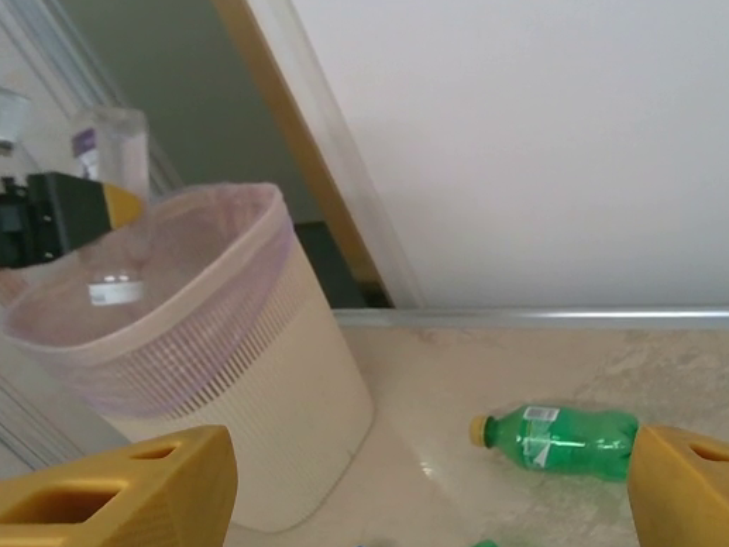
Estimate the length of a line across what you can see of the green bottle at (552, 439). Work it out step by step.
True size ≈ 5.6 cm
Edge pixels: (548, 470), (557, 407)
Apparent size = √((557 - 548)² + (470 - 407)²) = 64 px
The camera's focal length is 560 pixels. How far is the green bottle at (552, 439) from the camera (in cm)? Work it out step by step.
Distance = focal length × true size / apparent size = 560 × 5.6 / 64 = 49.0 cm
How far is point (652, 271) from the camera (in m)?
0.710
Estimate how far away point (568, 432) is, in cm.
49.9
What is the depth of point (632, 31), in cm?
54.5
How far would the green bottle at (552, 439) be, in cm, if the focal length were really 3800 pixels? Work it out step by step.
Distance = focal length × true size / apparent size = 3800 × 5.6 / 64 = 332.5 cm
